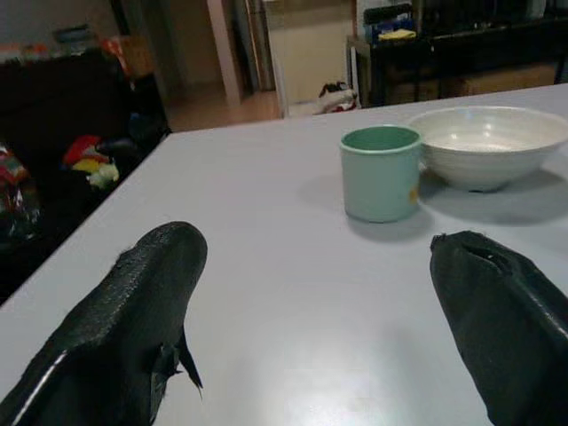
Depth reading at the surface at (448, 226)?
0.361m.
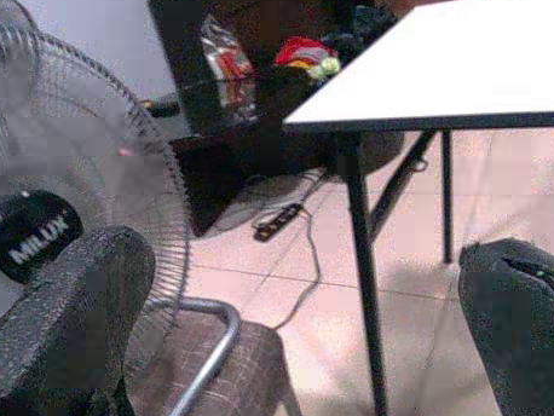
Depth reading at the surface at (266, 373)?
0.662m.
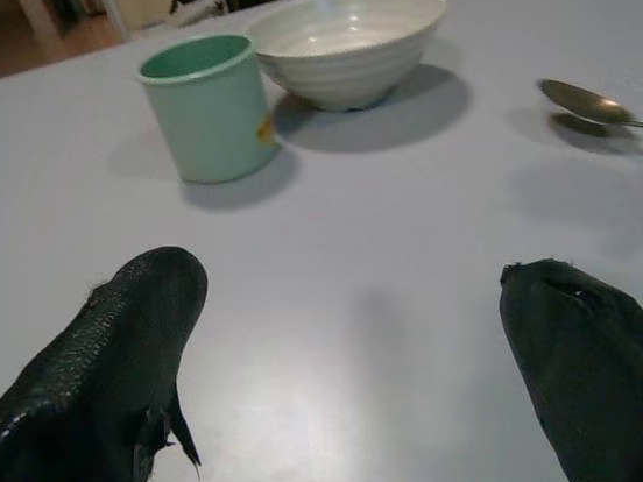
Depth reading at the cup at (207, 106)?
0.282m.
